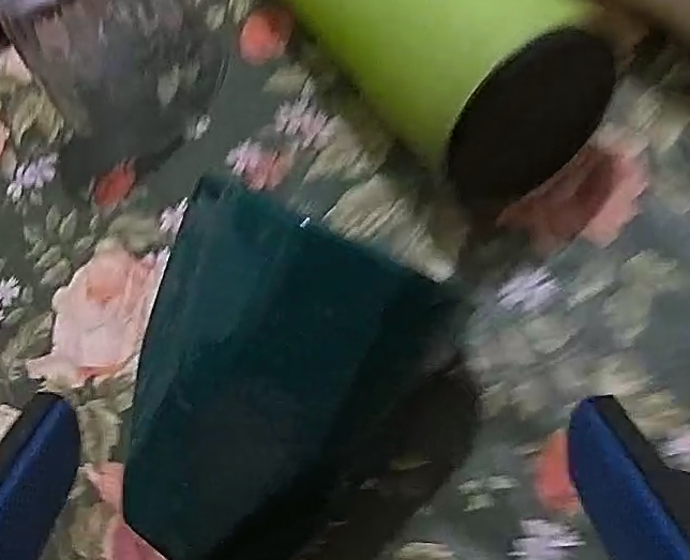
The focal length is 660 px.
What's the range from the camera to the spot at (481, 291)? Roughly is fine.
Approximately 8 in.

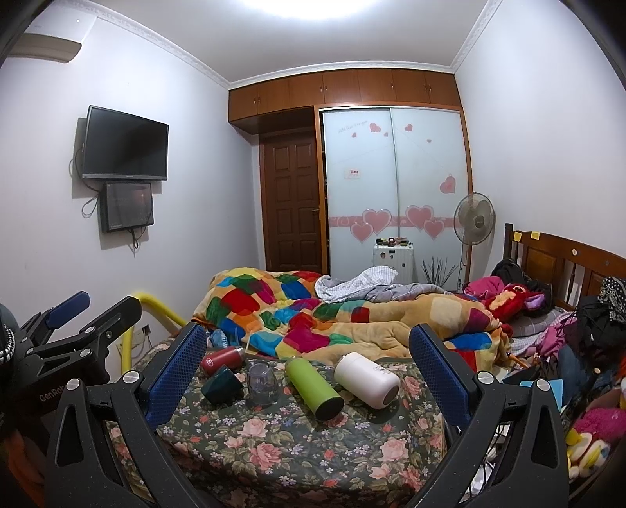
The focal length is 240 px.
What's the range from the camera to the spot at (115, 300)? Roughly is fine.
Approximately 44 in.

